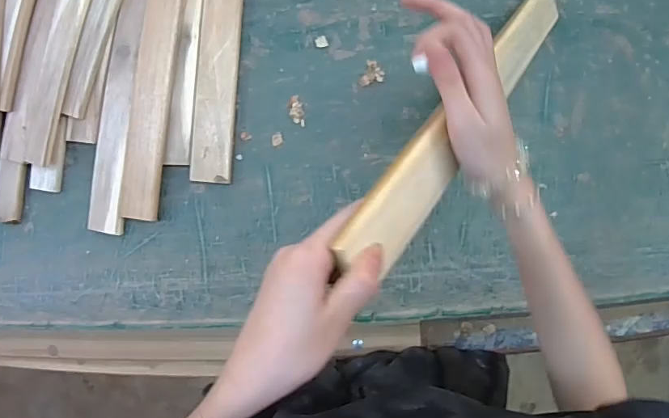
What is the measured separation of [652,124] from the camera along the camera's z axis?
49.8 cm

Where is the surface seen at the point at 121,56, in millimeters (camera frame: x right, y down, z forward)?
(-240, -182, 519)

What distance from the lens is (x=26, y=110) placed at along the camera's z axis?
1.704 ft

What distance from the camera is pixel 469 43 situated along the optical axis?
30.0cm

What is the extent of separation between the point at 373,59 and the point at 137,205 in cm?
30.3

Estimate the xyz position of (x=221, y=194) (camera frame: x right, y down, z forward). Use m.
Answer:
(-0.123, -0.017, 0.534)

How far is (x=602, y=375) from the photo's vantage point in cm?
31.9

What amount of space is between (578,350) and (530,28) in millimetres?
293

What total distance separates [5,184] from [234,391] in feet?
1.579

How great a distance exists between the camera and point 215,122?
20.49 inches

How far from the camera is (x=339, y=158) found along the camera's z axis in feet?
1.735

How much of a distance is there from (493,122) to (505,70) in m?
0.123

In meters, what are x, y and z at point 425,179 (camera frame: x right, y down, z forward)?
(0.058, -0.019, 0.317)

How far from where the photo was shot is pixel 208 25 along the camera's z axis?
51.4cm

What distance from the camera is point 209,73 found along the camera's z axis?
51.7 centimetres

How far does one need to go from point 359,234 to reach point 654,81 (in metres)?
0.463

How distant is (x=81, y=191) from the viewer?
549 mm

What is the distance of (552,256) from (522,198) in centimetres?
4.8
